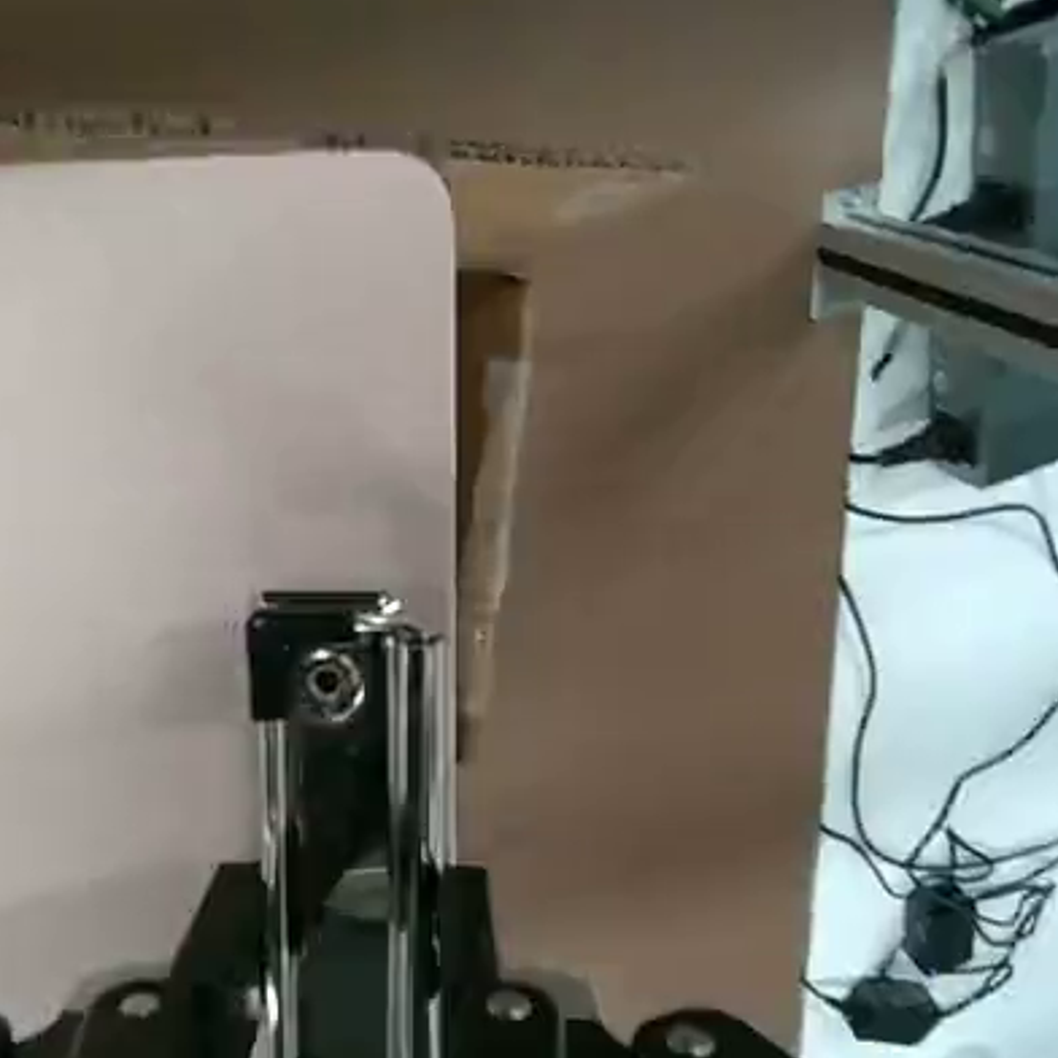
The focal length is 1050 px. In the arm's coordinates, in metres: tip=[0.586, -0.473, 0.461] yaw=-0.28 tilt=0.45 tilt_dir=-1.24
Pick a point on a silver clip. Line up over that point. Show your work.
Silver clip: at (333, 851)
Spot straight below the gripper: (356, 921)
Error right in the picture ≈ -0.003 m
Error up in the picture ≈ 0.018 m
Picture right, in the arm's axes = (cos(yaw), sin(yaw)) = (cos(-0.28), sin(-0.28)) = (0.961, -0.276)
Picture up, in the arm's axes = (-sin(yaw), cos(yaw)) = (0.276, 0.961)
Move = error right · picture right + error up · picture up = -0.003 · (0.961, -0.276) + 0.018 · (0.276, 0.961) = (0.002, 0.018) m
Target = tip + move = (0.586, -0.473) + (0.002, 0.018) = (0.588, -0.455) m
Length of the move = √(0.002² + 0.018²) = 0.018 m
Lined up to begin with (within 0.02 m)? 0.018 < 0.02, so yes
